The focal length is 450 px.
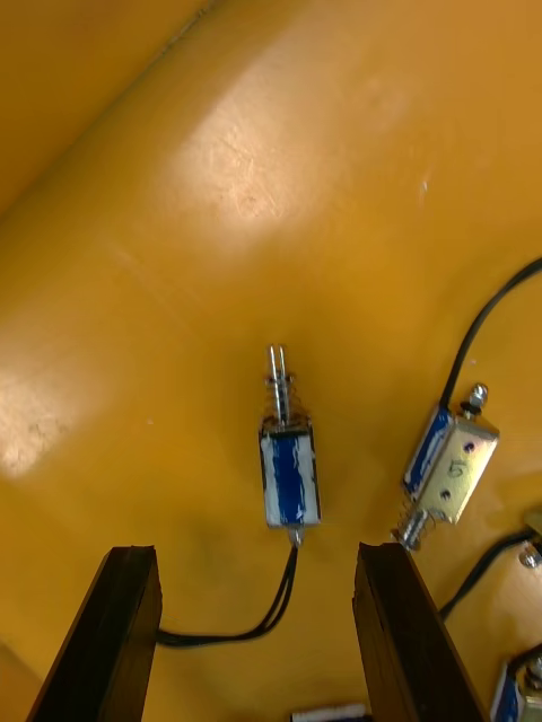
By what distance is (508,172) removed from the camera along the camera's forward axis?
119mm

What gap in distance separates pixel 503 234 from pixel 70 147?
0.404 feet

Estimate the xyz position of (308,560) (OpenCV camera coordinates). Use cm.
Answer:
(1.6, 7.0, 14.8)

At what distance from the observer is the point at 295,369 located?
0.438 ft

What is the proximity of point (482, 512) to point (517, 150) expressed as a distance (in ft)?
0.354

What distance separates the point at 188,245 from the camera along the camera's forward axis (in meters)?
0.127

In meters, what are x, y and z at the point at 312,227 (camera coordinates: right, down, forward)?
(0.015, -0.035, 0.125)

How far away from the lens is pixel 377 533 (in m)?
0.144

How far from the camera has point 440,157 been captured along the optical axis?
119 millimetres

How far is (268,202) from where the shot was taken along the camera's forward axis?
124 mm

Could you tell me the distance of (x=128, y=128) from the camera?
0.122 m

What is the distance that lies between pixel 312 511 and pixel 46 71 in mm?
125

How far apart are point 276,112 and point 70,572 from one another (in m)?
0.162

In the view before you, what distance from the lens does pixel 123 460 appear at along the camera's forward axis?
0.143 meters

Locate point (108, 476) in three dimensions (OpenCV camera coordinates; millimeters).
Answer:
(-49, 41, 145)

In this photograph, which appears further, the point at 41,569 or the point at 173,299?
the point at 41,569

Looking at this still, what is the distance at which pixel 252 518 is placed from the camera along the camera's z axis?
14.5 centimetres

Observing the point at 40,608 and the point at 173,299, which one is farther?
the point at 40,608

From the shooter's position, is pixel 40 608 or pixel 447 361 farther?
pixel 40 608

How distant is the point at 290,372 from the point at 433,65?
91 mm
